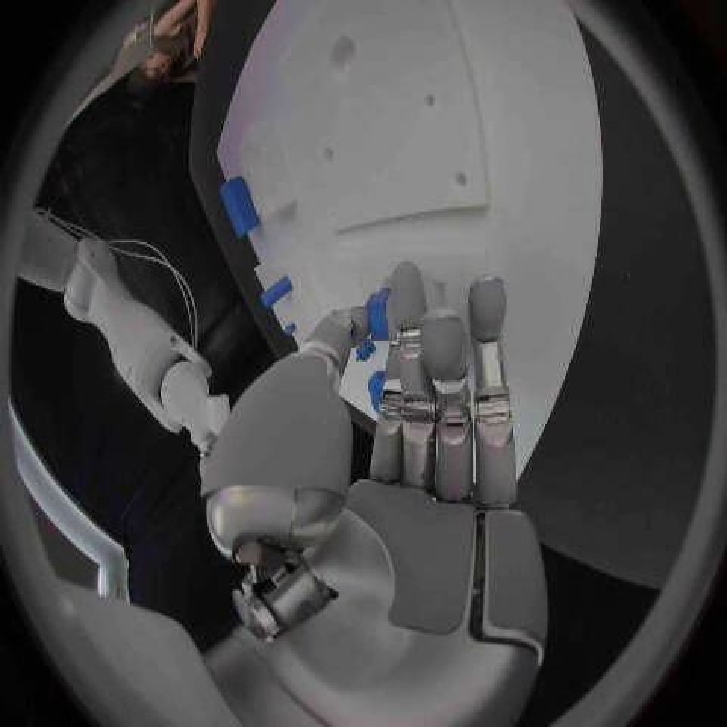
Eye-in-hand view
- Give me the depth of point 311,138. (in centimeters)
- It's 10.1 cm away.
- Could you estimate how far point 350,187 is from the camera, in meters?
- Depth: 0.108 m.
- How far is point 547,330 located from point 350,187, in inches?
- I get 4.9 in.
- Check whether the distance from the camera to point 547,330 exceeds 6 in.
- no
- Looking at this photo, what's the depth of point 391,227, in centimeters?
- The depth is 11.0 cm.
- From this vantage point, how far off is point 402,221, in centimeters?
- I'd say 10.4 cm.
